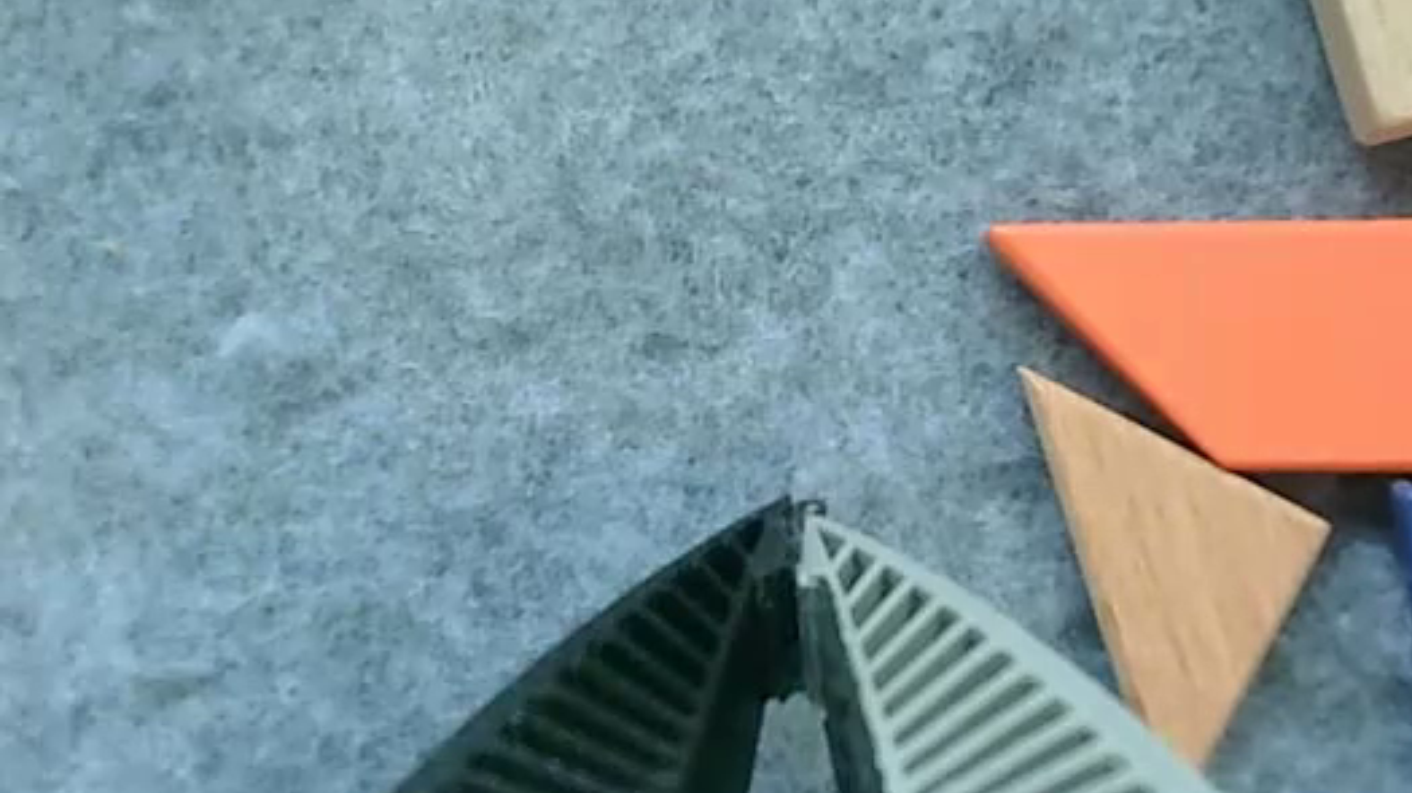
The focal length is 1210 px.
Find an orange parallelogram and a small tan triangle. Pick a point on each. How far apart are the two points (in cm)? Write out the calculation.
Orange parallelogram: at (1300, 345), depth ≈ 12.0 cm
Small tan triangle: at (1192, 555), depth ≈ 12.0 cm
Gap in the image plane ≈ 2.3 cm
Depth gap = 12.0 - 12.0 = 0.0 cm
Distance = √(gap in the image plane² + depth gap²) = √(2.3² + 0.0²) = 2.3 cm
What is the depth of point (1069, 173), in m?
0.133
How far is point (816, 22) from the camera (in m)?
0.138
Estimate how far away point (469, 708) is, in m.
0.137
